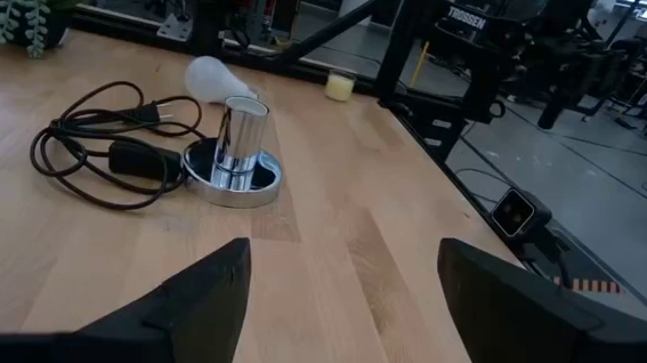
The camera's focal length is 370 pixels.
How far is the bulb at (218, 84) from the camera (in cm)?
50.0
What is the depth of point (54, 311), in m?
0.21
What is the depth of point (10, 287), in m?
0.22
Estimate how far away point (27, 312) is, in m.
0.21
